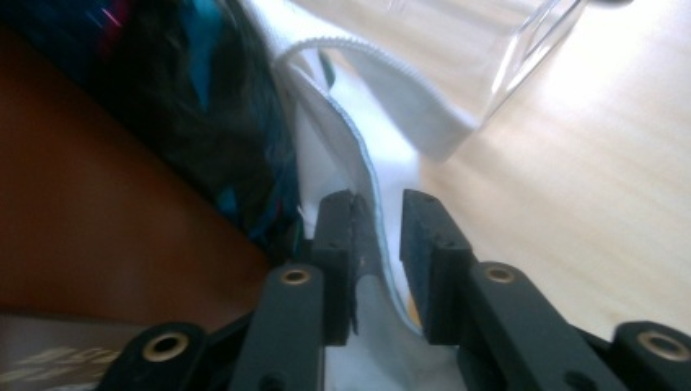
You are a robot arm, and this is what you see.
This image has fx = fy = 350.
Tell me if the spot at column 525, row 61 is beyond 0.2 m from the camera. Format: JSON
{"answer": true}

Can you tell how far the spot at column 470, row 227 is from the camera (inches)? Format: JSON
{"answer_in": 8.2}

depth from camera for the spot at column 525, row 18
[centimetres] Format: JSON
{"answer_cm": 29.7}

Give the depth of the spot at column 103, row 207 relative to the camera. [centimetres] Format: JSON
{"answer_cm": 9.3}

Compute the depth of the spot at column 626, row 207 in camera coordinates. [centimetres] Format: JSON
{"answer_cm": 20.9}

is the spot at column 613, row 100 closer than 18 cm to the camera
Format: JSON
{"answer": false}

